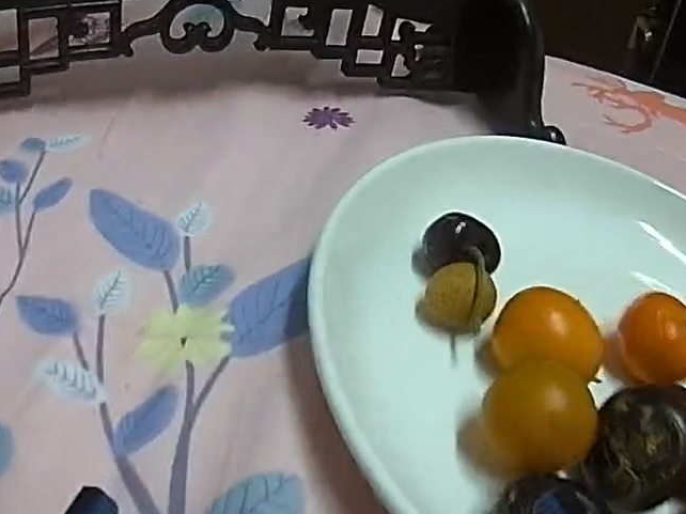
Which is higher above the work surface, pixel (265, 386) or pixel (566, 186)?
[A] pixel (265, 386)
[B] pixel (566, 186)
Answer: [B] pixel (566, 186)
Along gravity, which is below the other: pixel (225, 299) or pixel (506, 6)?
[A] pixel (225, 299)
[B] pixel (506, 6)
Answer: [A] pixel (225, 299)
